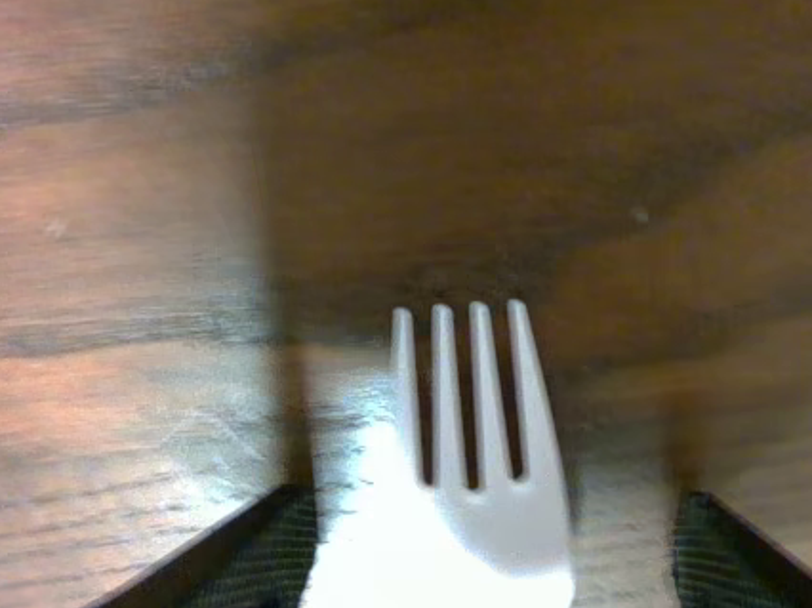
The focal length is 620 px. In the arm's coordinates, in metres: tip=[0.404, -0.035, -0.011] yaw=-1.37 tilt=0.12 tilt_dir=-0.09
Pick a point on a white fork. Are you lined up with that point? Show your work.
White fork: pixel (492, 587)
Going straight down, the gripper lands at: (488, 536)
Error right in the picture ≈ 0.001 m
Error up in the picture ≈ -0.005 m
Picture right, in the arm's axes = (cos(yaw), sin(yaw)) = (cos(-1.37), sin(-1.37)) = (0.199, -0.980)
Picture up, in the arm's axes = (-sin(yaw), cos(yaw)) = (0.980, 0.199)
Move = error right × picture right + error up × picture up = 0.001 × (0.199, -0.980) + (-0.005) × (0.980, 0.199) = (-0.005, -0.002) m
New position = tip + move = (0.404, -0.035) + (-0.005, -0.002) = (0.399, -0.037) m
Length of the move = √((-0.005)² + (-0.002)²) = 0.005 m
Lined up (within 0.02 m)? 0.005 < 0.02, so yes
